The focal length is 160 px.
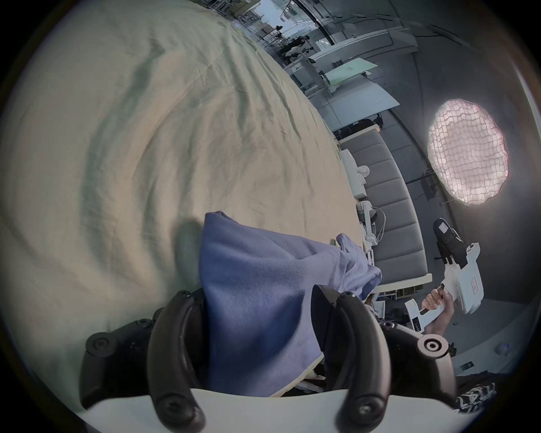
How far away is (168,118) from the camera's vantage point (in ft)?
0.313

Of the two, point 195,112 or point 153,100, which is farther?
point 195,112

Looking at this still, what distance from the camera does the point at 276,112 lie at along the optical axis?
0.271 meters

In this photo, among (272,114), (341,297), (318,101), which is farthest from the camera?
(318,101)

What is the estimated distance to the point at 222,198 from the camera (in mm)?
124

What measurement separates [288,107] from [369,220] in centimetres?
67.6

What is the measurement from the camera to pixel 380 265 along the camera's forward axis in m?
0.774

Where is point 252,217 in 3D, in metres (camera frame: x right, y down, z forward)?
(-0.017, 0.000, 0.146)

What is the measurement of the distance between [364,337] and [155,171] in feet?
0.473

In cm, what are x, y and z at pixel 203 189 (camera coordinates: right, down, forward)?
(-5.0, -2.1, 11.2)

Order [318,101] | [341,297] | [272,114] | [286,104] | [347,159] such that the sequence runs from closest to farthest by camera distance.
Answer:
1. [341,297]
2. [272,114]
3. [286,104]
4. [347,159]
5. [318,101]

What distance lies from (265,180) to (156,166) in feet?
0.384

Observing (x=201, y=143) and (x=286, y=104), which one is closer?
(x=201, y=143)

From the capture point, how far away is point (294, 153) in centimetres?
27.7

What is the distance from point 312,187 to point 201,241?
0.810 ft

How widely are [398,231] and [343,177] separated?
1.619 ft

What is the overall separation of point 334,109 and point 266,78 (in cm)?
333.2

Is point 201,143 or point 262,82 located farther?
point 262,82

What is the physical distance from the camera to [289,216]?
0.648 feet

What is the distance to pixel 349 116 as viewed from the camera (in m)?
2.357

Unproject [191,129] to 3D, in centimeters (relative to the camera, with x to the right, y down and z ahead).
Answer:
(-6.7, -7.4, 11.2)

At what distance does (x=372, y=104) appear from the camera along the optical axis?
206.6 cm

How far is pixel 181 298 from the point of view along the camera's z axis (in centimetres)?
7.1
